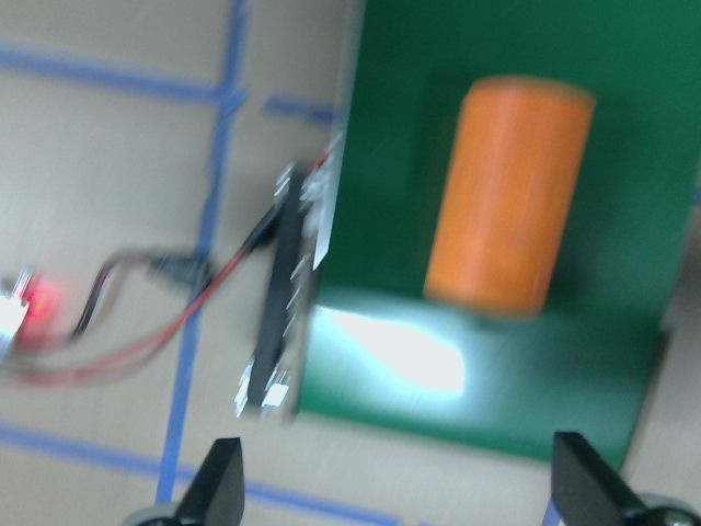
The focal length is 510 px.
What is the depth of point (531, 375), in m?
0.223
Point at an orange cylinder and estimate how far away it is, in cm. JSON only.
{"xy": [521, 125], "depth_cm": 18.7}
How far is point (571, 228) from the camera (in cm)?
21.3
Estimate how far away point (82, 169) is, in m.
0.299
